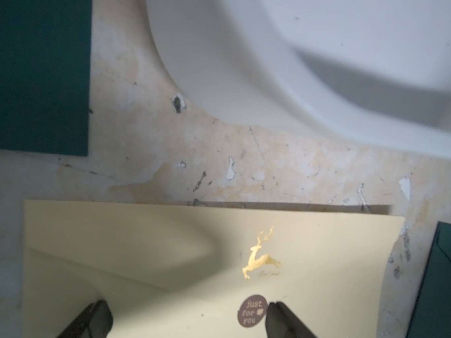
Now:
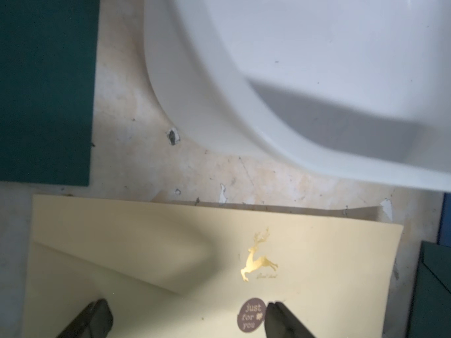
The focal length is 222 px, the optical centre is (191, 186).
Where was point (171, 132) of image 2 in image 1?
[176, 99]
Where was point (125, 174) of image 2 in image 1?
[127, 144]
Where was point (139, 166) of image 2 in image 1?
[141, 136]
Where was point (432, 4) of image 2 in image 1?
out of view
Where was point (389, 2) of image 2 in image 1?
out of view
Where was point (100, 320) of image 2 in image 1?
on the gripper
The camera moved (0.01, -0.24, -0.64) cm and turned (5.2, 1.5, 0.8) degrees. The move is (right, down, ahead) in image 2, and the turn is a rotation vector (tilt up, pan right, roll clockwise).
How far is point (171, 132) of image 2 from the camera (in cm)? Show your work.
In image 1: (176, 99)
Lens distortion: small, but non-square pixels can throw off triangulation
Depth by eye ~ 10.1 cm
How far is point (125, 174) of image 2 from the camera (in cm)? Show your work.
In image 1: (127, 144)
Lens distortion: small
Without the rotation = (127, 144) rotated by (-5.2, -1.5, -0.8) degrees = (121, 165)
Disparity in y = 165 - 174 = -9 px, too small to triangulate
Depth by eye ~ 9.5 cm
